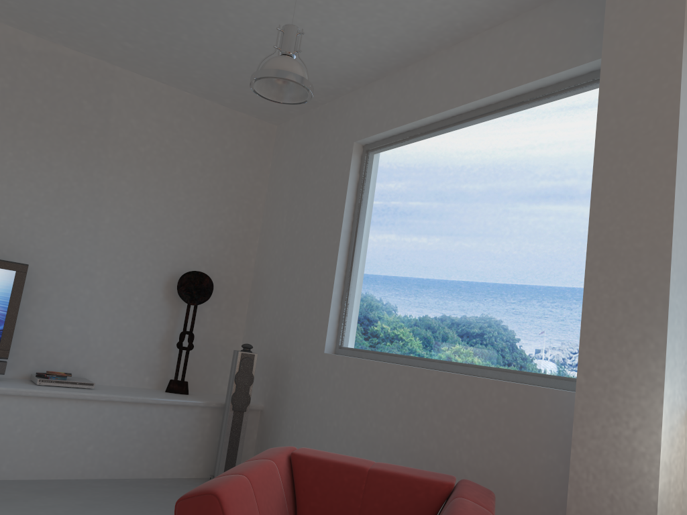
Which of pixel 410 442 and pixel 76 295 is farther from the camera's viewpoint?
pixel 76 295

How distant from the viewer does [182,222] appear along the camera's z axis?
5728 millimetres

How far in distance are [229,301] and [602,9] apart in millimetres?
4139

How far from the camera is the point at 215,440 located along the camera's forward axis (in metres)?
5.20

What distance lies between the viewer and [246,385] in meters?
5.00

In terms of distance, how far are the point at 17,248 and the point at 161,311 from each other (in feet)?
4.35

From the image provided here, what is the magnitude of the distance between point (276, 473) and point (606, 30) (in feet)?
8.86

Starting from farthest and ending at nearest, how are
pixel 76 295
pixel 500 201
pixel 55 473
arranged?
1. pixel 76 295
2. pixel 55 473
3. pixel 500 201

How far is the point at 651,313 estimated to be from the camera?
2.55 m

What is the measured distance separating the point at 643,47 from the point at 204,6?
9.49 feet

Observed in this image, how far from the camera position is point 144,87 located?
18.3 ft

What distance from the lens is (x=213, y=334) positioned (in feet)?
19.2

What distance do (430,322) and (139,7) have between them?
310 centimetres

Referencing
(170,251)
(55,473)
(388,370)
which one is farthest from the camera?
(170,251)

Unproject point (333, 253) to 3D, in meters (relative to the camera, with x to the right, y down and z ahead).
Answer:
(-0.08, -0.04, 5.00)

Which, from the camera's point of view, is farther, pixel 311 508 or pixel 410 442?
pixel 410 442

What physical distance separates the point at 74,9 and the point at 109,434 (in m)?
3.29

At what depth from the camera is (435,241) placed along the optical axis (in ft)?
13.8

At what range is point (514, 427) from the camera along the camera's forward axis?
3.22 metres

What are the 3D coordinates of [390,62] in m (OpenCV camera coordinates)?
(0.37, -1.53, 4.65)

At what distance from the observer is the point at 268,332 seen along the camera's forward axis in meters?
5.63

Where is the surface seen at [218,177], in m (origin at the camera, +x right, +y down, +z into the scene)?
(-1.26, -0.80, 5.97)

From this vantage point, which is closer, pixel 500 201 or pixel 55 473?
pixel 500 201
